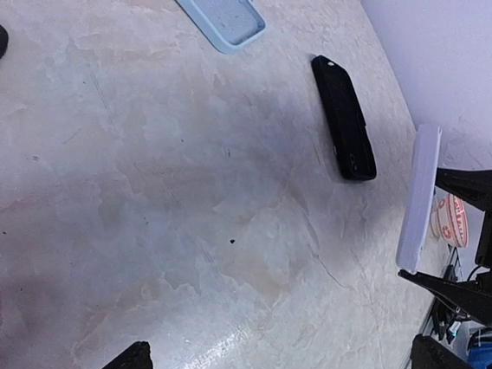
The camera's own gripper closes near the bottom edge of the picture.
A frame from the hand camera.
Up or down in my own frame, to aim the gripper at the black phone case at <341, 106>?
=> up
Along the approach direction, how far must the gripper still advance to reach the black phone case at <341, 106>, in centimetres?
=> 30.2
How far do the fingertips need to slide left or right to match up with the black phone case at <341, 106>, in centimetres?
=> 7.6 to the right
